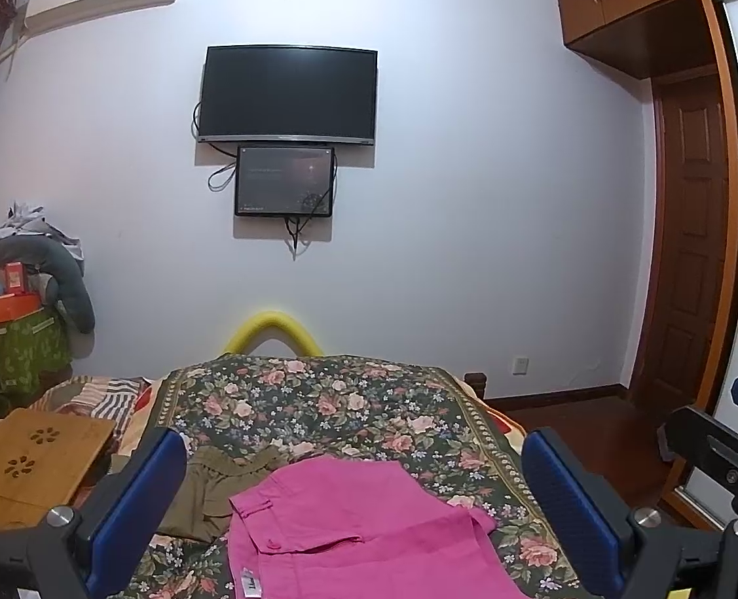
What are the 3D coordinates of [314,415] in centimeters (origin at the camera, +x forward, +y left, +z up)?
(89.1, 12.4, -26.6)

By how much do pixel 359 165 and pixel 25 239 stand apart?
1.51 metres

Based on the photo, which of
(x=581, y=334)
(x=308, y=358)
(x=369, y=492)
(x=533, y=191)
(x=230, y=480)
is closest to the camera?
(x=369, y=492)

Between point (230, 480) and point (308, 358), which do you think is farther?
point (308, 358)

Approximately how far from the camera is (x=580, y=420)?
1986mm

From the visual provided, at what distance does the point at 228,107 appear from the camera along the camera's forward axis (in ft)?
4.77

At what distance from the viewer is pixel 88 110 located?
1376mm

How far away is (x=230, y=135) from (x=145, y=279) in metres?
0.73

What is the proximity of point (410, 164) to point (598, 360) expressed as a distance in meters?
1.65

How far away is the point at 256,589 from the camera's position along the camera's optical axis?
323 mm

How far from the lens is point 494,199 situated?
1844 millimetres

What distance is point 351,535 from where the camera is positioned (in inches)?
17.89

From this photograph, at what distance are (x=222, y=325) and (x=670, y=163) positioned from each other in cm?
262.4

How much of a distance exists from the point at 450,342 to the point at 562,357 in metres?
0.76

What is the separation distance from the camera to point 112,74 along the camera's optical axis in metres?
1.37

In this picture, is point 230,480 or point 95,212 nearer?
point 230,480

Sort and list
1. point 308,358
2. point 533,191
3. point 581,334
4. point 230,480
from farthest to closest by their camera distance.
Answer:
point 581,334
point 533,191
point 308,358
point 230,480

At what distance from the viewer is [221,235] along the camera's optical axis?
64.23 inches

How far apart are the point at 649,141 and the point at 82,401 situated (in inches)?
120.69

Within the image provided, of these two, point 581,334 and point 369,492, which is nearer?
point 369,492

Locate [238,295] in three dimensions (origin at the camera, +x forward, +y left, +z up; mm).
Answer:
(1696, 568, 19)

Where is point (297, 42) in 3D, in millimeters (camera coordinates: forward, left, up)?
(1518, 306, 1155)

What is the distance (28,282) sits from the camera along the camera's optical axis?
1236 millimetres
